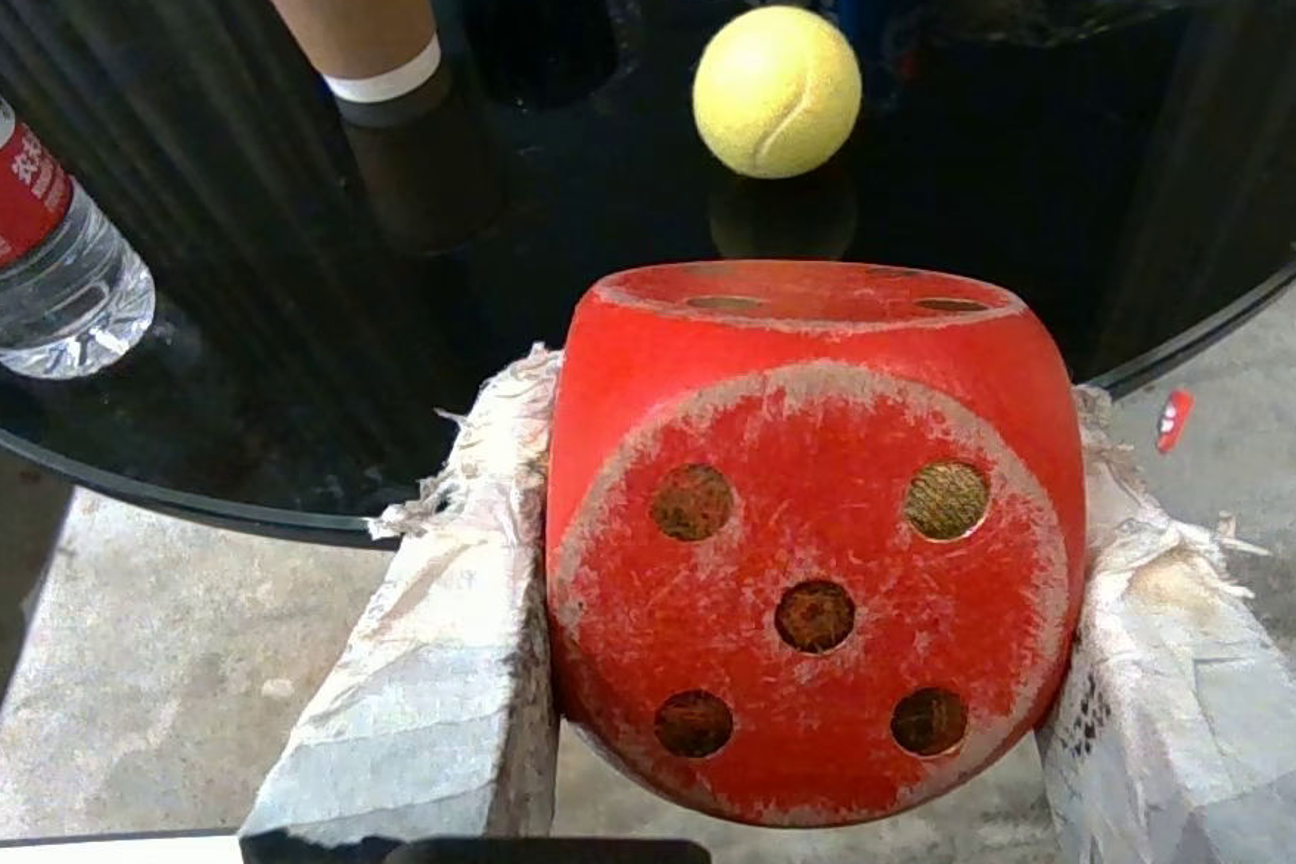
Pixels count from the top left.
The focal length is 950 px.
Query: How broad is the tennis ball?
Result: About 6.4 centimetres.
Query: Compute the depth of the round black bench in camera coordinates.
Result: That's 34.0 centimetres.
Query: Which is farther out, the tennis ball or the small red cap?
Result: It's the small red cap.
